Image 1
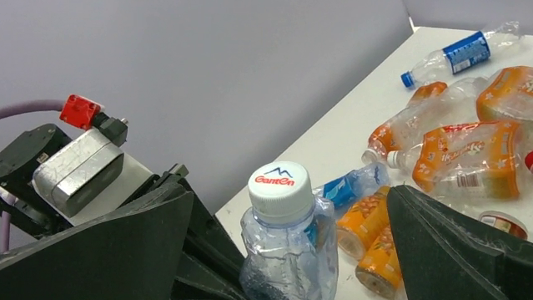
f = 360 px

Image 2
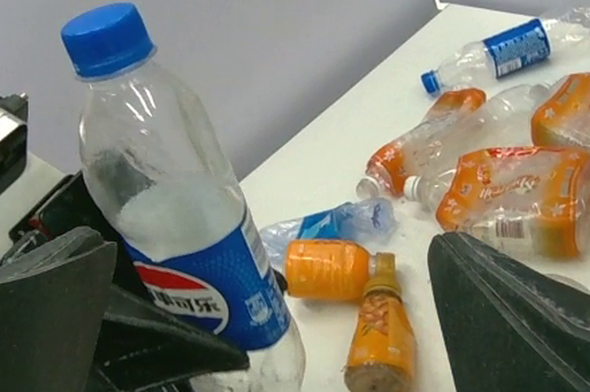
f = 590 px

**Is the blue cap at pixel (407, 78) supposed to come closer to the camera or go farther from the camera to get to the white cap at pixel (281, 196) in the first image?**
closer

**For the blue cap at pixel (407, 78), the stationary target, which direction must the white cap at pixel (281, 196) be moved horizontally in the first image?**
right

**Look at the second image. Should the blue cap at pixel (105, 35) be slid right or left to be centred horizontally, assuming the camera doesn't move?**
right

